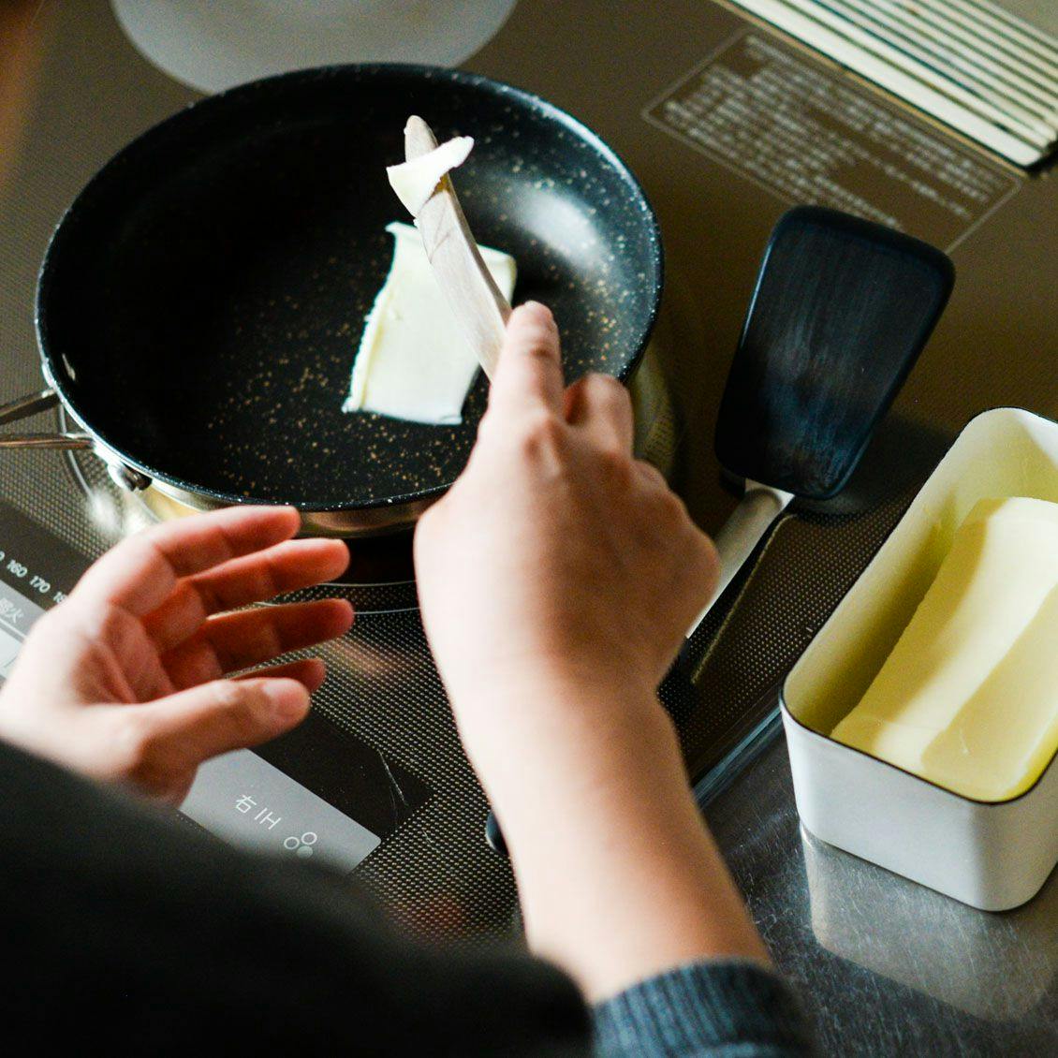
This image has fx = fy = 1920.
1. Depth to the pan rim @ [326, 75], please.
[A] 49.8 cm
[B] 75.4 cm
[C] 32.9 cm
[B]
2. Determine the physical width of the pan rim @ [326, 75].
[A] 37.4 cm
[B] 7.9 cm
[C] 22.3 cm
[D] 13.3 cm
[C]
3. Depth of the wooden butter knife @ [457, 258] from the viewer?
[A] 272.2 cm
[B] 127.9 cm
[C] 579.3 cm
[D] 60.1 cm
[D]
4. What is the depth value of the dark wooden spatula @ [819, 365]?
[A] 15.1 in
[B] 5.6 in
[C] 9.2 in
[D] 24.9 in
[D]
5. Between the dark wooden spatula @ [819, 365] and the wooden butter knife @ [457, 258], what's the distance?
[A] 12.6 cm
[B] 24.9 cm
[A]
